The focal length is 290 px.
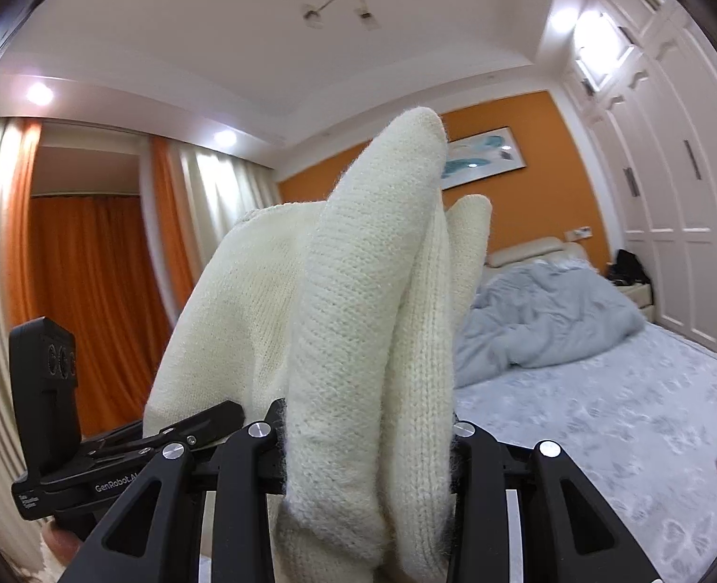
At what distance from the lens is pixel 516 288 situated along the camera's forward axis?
5.558 ft

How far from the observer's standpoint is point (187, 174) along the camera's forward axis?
159.0 centimetres

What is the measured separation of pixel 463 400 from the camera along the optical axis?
1087 mm

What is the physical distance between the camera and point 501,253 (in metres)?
2.02

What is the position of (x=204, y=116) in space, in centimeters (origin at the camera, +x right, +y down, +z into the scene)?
(-99.1, -114.3, 146.0)

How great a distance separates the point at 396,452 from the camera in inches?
2.69

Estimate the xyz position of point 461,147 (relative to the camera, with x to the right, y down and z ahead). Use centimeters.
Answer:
(86.2, -122.5, 216.0)

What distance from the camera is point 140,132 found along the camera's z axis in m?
1.28

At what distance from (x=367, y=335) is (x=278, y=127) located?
261.6 cm

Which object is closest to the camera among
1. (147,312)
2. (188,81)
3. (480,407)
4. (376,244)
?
(376,244)

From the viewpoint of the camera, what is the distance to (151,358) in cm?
168.6

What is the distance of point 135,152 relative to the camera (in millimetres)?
1271

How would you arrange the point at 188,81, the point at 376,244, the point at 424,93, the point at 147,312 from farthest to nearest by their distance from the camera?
the point at 424,93
the point at 147,312
the point at 188,81
the point at 376,244

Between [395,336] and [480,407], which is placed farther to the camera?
[480,407]

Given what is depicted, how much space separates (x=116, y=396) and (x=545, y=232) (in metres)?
3.40

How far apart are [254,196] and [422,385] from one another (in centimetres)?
255.6

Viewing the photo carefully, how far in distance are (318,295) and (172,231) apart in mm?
1745

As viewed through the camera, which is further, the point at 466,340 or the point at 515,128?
the point at 515,128

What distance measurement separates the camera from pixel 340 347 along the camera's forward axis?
0.239ft

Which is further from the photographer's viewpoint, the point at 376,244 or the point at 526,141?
the point at 526,141

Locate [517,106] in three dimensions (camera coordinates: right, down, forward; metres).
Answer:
(1.391, -1.652, 1.924)

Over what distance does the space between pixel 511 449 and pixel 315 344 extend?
0.07 metres

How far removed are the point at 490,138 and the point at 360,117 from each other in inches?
46.23
